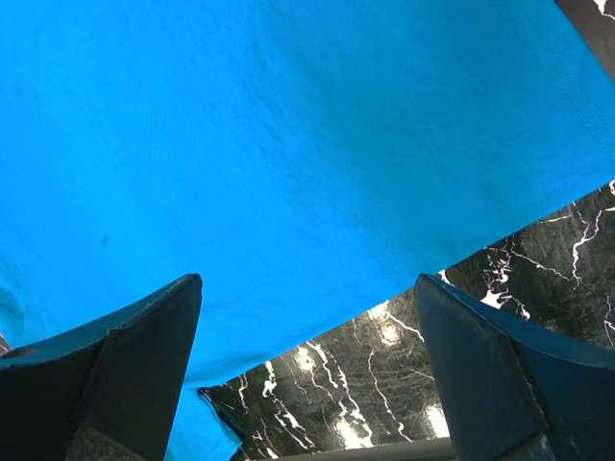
Query: What's the z-distance of the spot at pixel (577, 238) from the camera?
A: 21.1 cm
B: 35.7 cm
Result: A
Query: How far off is the spot at pixel (577, 238) from the spot at pixel (135, 160)?
A: 64.5 cm
B: 31.3 cm
Result: B
Query: Could you check if the spot at pixel (135, 160) is closer to the camera than 20 cm?
A: No
B: Yes
Result: A
Query: Camera distance of the spot at pixel (43, 119)?
A: 8.6 cm
B: 32.5 cm
C: 63.2 cm
D: 16.7 cm
Result: B
Query: From where the camera is, is the spot at pixel (91, 98) the more distant one compared to the spot at pixel (574, 331)?
A: No
B: Yes
Result: B
Query: Could you check which is nearer to the camera, the spot at pixel (195, 126) or the spot at pixel (568, 187)?
A: the spot at pixel (195, 126)
B: the spot at pixel (568, 187)
Result: B
